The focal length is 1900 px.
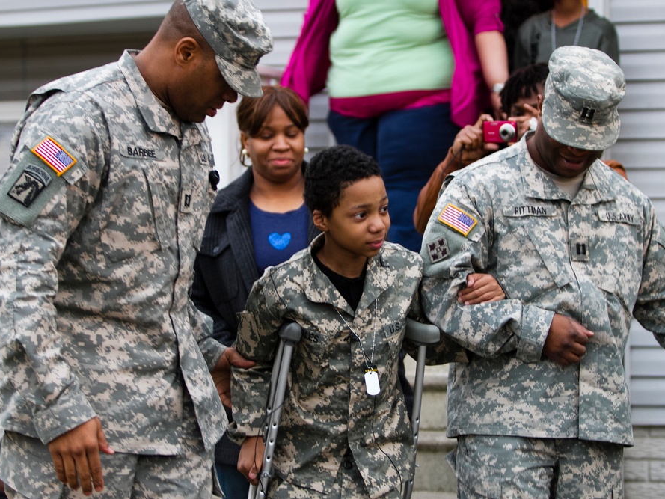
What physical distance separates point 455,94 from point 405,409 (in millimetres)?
3562

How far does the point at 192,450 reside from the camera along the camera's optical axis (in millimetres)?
5543

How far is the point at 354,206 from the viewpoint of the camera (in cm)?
634

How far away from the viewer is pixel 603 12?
1080cm

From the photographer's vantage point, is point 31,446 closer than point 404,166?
Yes

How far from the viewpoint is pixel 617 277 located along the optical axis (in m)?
6.42

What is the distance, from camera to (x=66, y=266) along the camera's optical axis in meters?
5.15

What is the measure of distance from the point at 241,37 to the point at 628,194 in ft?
6.36

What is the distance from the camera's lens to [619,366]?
641cm

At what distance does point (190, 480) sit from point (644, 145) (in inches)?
245

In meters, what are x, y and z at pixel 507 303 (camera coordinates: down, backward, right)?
(0.18, -6.27, 0.58)

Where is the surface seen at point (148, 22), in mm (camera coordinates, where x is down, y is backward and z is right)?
(-1525, -12755, -1234)

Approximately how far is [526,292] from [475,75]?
377 cm

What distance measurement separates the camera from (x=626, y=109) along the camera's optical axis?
36.7 ft

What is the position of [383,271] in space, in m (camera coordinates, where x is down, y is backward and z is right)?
(0.08, -6.48, 0.17)

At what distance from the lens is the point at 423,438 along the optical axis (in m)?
9.51

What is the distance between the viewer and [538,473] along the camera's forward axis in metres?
6.19

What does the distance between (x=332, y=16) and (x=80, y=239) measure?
575 cm

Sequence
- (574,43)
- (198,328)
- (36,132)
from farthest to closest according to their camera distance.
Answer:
1. (574,43)
2. (198,328)
3. (36,132)

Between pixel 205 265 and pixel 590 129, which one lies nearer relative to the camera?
pixel 590 129

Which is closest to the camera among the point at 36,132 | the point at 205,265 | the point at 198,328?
the point at 36,132

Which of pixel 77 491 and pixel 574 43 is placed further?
pixel 574 43

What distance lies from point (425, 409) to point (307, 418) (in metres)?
3.63
